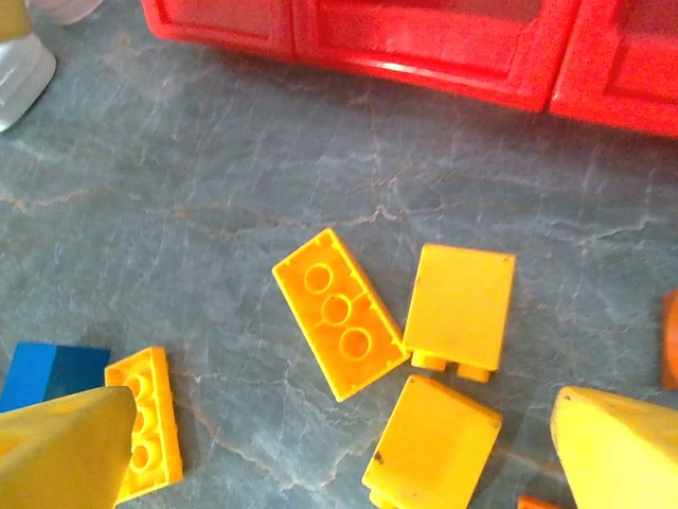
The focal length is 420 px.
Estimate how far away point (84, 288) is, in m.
0.256
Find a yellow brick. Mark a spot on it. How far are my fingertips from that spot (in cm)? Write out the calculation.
Where the fingertips would meet: pixel (344, 406), depth ≈ 9.3 cm
Yellow brick: pixel (427, 463), depth ≈ 13.0 cm
Ahead = object depth - fingertip depth = 13.0 - 9.3 = 3.7 cm
Right of the fingertips ≈ 2.6 cm
Down from the fingertips ≈ 3.2 cm
Straight-line distance = sqrt(ahead^2 + right^2 + down^2) = sqrt(3.7^2 + 2.6^2 + 3.2^2) = 5.5 cm
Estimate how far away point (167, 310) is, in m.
0.227
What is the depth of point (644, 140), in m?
0.164
